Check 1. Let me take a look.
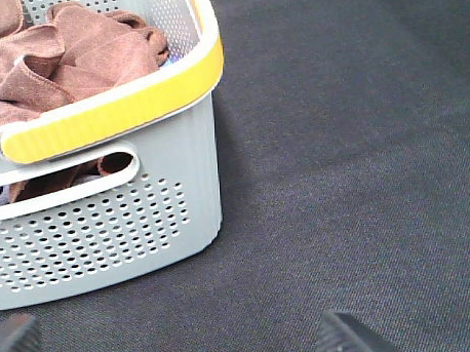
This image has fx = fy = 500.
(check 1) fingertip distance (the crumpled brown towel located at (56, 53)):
0.42 meters.
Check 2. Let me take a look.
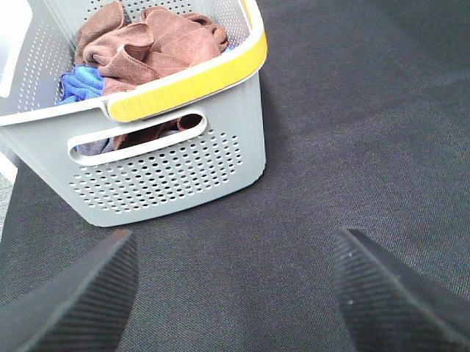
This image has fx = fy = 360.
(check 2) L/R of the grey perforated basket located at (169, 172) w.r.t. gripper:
Left.
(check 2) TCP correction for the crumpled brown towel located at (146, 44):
0.11 meters to the left and 0.04 meters up.
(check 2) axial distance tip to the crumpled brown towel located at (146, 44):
0.40 meters.
